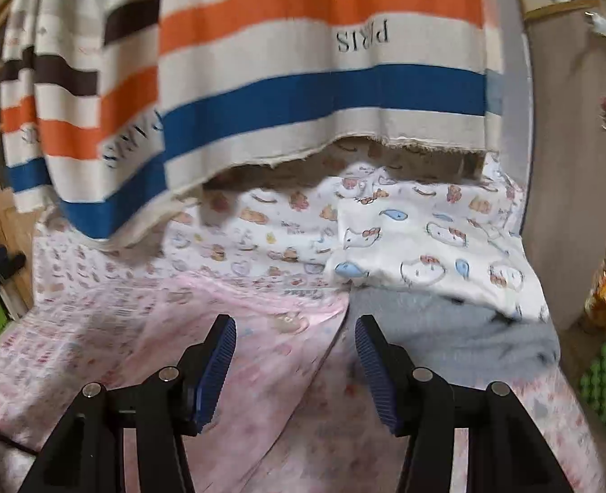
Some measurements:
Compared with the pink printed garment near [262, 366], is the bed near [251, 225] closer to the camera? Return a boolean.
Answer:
False
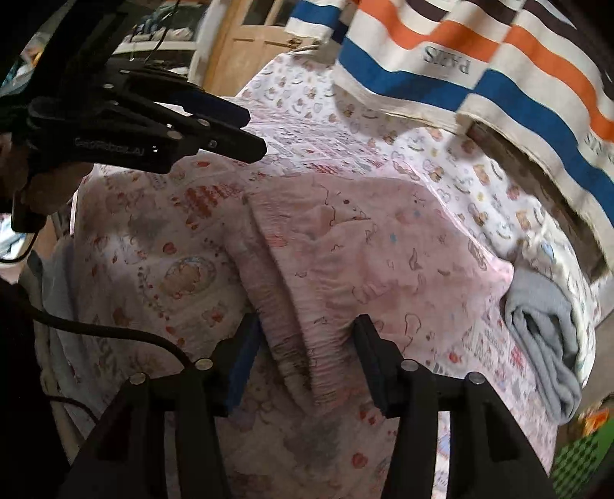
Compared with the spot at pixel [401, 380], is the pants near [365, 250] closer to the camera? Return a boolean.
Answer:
False
